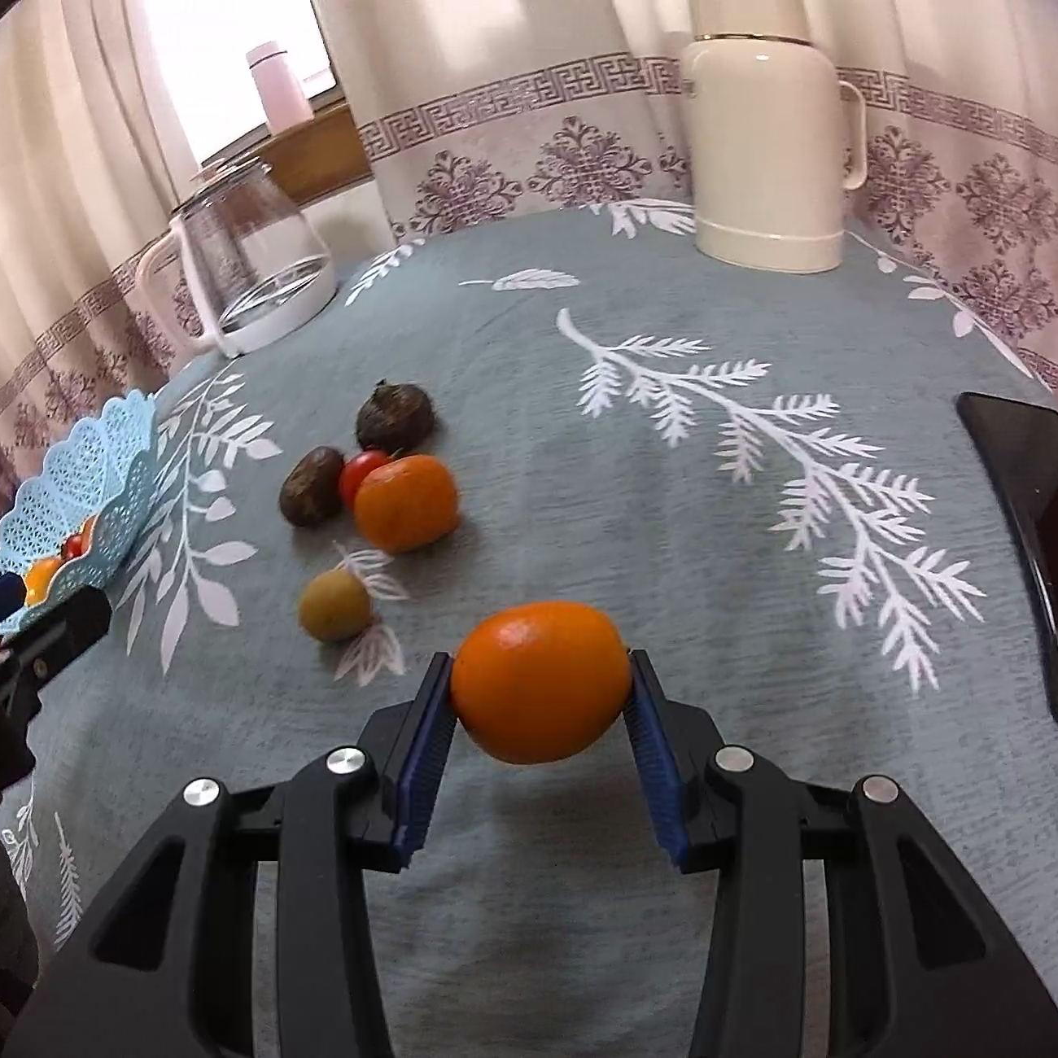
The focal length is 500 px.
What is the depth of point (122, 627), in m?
0.208
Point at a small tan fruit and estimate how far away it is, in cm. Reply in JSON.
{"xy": [334, 604], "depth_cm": 16.3}
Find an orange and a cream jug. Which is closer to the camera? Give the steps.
Orange: at (542, 674), depth ≈ 9.8 cm
Cream jug: at (741, 177), depth ≈ 26.4 cm
Compare the depths: 9.8 < 26.4
Answer: orange
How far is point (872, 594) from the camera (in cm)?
13.7
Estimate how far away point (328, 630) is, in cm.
16.3
